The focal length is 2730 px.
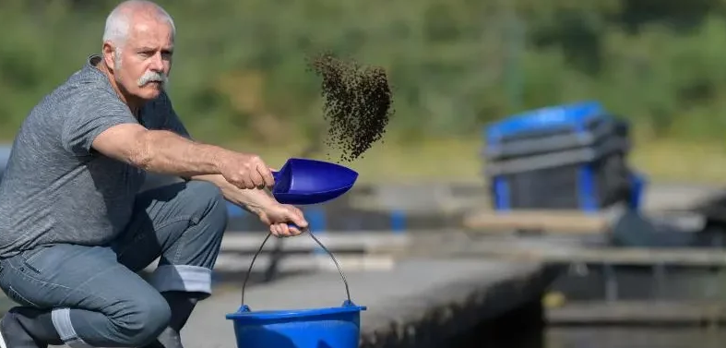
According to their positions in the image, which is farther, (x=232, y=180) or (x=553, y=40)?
(x=553, y=40)

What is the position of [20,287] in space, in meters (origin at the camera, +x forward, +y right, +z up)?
(8.54, -1.07, -0.36)

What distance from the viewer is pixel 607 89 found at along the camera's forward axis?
6815 centimetres

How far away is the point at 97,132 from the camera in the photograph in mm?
7962

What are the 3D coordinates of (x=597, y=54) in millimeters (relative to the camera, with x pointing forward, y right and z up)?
(71830, 6171, 3134)

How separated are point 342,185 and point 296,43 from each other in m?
55.9

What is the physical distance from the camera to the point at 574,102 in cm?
6601

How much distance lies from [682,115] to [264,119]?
10.3 metres

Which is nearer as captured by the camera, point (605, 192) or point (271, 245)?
point (271, 245)

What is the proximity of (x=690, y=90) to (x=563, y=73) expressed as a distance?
12.4 ft

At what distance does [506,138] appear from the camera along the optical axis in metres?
30.5

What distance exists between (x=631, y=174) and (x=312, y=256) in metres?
8.82

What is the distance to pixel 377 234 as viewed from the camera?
24.7m

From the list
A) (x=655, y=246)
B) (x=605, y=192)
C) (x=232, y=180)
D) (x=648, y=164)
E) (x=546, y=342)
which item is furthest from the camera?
(x=648, y=164)

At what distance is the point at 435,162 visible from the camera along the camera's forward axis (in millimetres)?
58236

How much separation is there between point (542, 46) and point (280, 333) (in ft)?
215

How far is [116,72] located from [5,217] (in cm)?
61

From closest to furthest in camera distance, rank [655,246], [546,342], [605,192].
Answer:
[546,342]
[655,246]
[605,192]

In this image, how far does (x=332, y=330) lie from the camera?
8626mm

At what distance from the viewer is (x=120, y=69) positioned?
8243mm

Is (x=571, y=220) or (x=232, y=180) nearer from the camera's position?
(x=232, y=180)

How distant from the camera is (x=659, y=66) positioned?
68.2 metres

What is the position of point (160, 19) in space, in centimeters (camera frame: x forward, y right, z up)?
(817, -61, 46)
